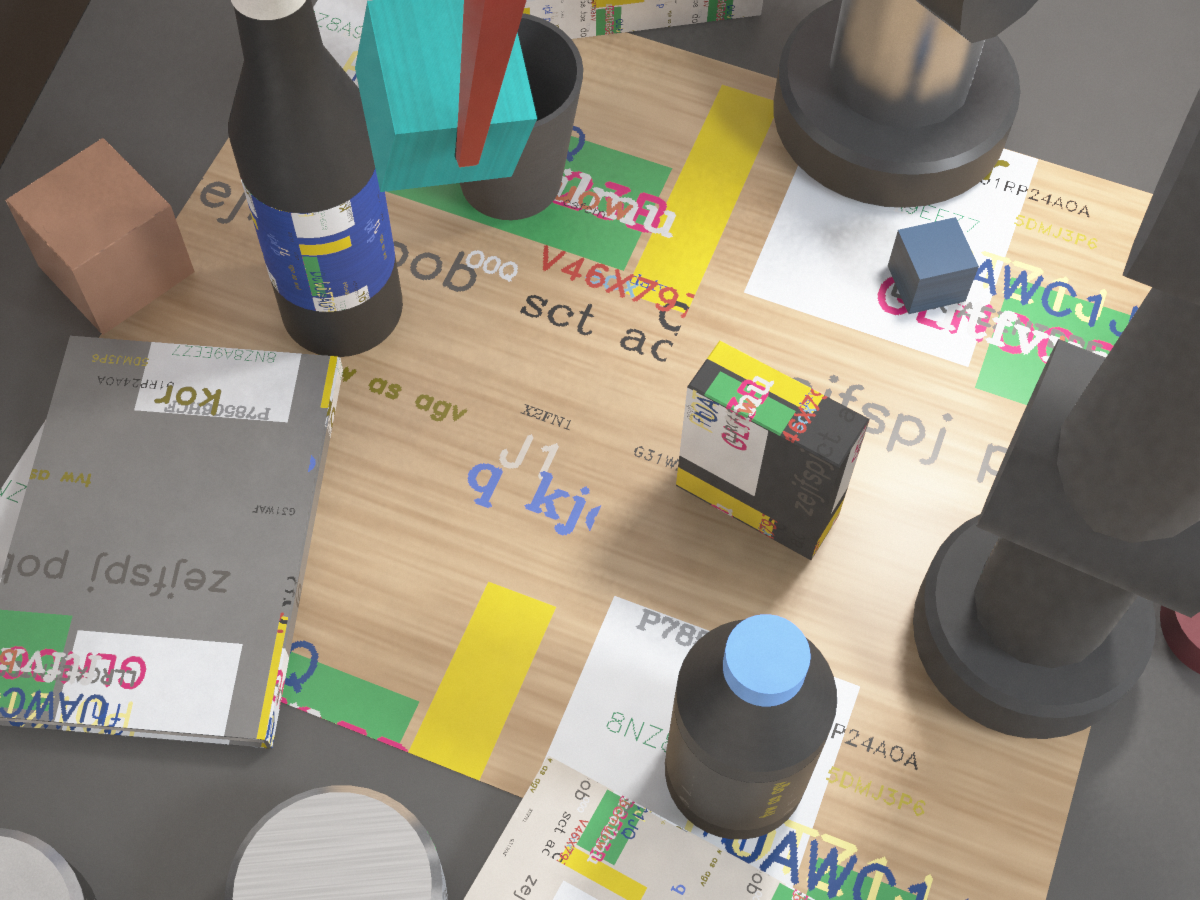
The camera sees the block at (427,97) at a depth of 53cm.
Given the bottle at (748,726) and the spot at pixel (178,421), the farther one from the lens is the spot at pixel (178,421).
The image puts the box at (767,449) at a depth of 68cm.
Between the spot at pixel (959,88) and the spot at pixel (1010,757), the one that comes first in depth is the spot at pixel (1010,757).
